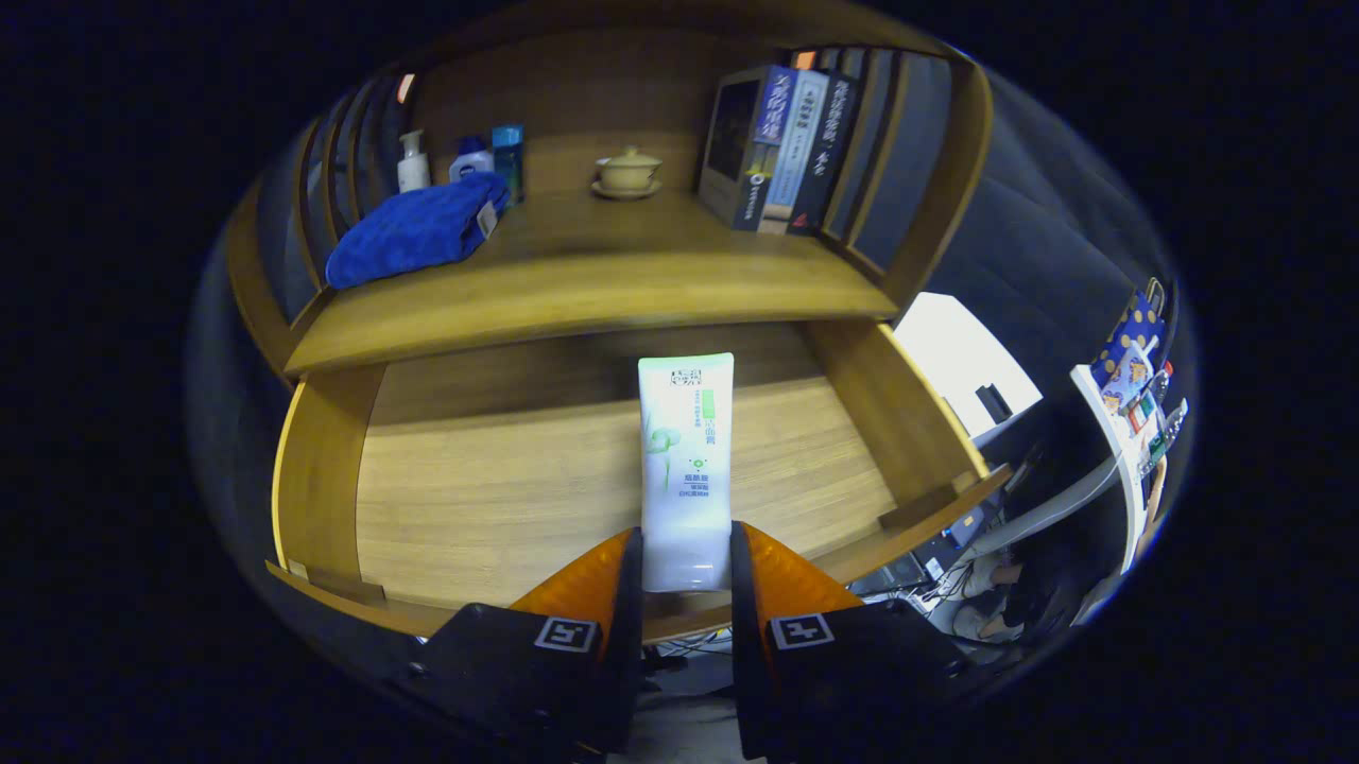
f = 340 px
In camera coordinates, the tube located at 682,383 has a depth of 6.1 in.
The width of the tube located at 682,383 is 1.4 in.
